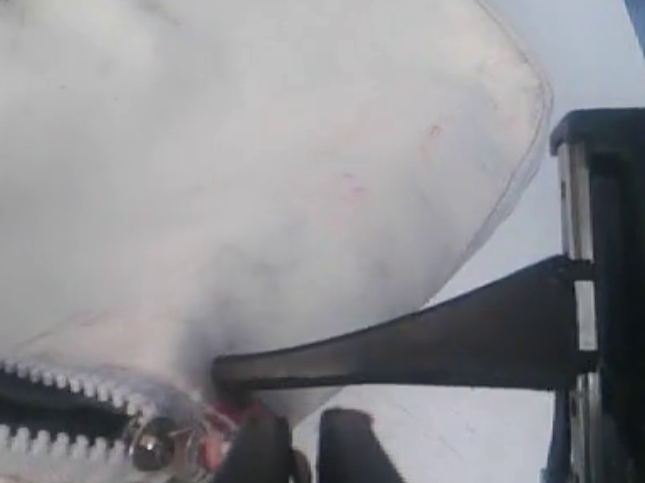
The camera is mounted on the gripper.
<question>distance from camera to the surface at (350, 436)? Answer in cm. No need to be exact.</question>
<answer>11 centimeters.</answer>
<question>i need the depth for the surface at (345, 477)
Answer in cm. No need to be exact.</question>
<answer>10 centimeters.</answer>
<question>100 centimeters: is the surface at (499, 433) farther than that from the camera?</question>
<answer>No.</answer>
<question>Determine whether the surface at (417, 435) is positioned at a distance of less than 100 centimeters from the camera.</question>
<answer>Yes.</answer>
<question>In the actual world, the surface at (499, 433) is how far from the surface at (350, 436)? Answer in cm. No need to be exact.</question>
<answer>47 centimeters.</answer>
